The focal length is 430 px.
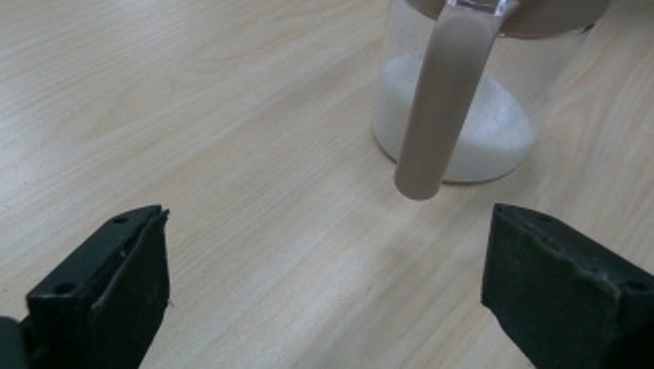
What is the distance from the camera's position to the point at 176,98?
24.7 centimetres

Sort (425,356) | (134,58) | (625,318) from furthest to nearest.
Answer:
(134,58) > (425,356) > (625,318)

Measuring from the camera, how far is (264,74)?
0.268 meters

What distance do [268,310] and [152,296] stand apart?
8.4 cm

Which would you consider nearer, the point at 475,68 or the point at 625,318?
the point at 625,318

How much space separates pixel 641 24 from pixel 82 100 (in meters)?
0.382

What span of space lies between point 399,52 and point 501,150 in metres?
0.064

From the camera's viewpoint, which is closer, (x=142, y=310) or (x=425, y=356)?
(x=142, y=310)

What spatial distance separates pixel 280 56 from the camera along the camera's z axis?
28.1 cm

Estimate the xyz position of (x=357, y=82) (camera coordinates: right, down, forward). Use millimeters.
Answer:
(18, -61, 266)

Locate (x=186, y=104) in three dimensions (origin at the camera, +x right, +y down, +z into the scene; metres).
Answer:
(-0.081, -0.046, 0.244)

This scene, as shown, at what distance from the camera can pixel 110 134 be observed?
0.732 ft

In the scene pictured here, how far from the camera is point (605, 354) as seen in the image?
70mm

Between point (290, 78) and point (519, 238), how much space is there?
20.1 centimetres

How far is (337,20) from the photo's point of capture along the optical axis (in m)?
0.317

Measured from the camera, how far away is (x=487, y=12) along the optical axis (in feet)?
0.441

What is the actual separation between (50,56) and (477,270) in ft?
0.930

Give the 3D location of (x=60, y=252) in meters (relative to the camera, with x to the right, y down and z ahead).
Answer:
(-0.113, 0.029, 0.173)

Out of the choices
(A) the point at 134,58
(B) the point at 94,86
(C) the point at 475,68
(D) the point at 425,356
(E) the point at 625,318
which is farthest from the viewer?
(A) the point at 134,58

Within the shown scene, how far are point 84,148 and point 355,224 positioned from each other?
14.4cm

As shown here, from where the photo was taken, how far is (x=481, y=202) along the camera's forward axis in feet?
0.675

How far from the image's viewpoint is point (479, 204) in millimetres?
205
